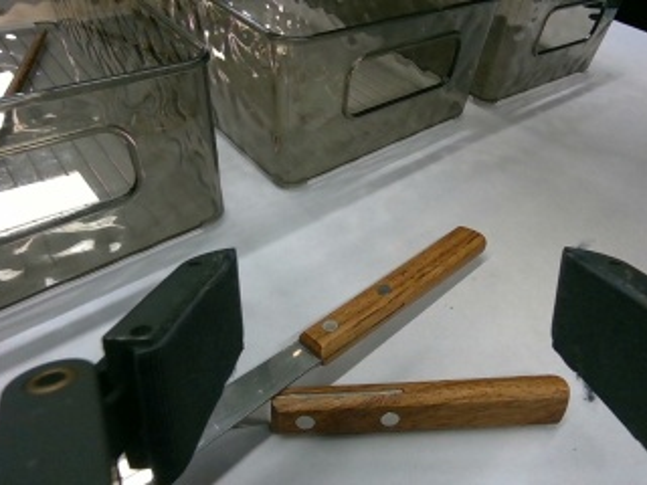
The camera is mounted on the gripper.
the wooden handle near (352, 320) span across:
1.3 cm
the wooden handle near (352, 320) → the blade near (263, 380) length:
3.7 cm
